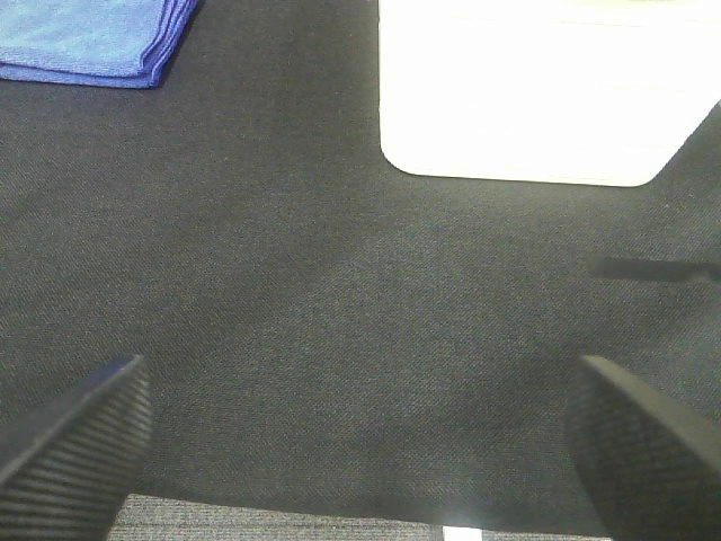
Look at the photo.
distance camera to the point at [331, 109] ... 17.9 inches
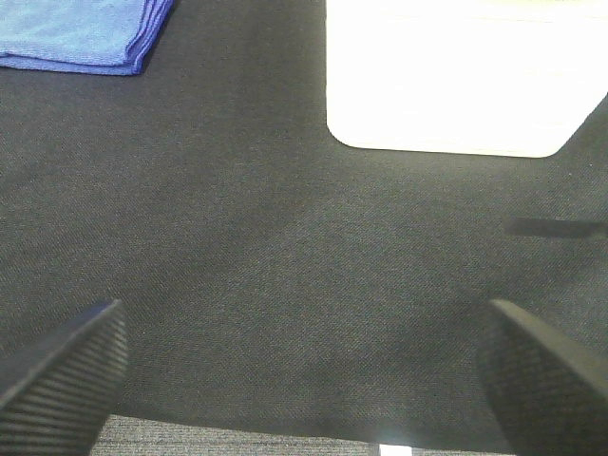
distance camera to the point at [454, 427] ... 11.5 inches
